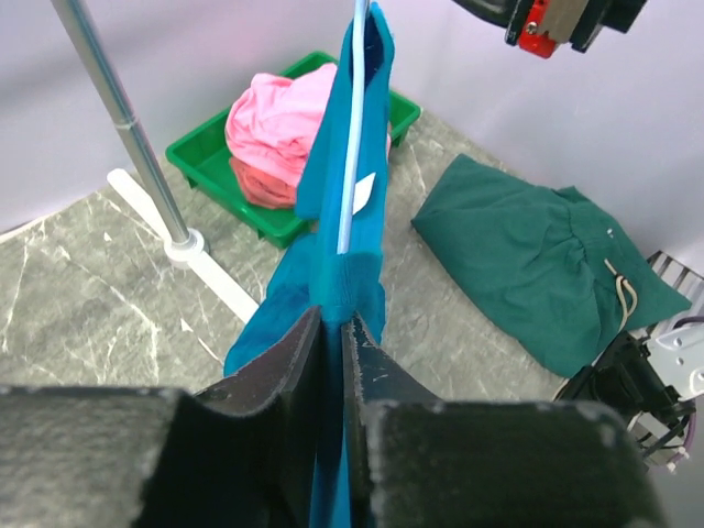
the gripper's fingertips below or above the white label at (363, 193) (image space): below
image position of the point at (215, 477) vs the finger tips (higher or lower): lower
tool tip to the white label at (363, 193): 4.8 centimeters
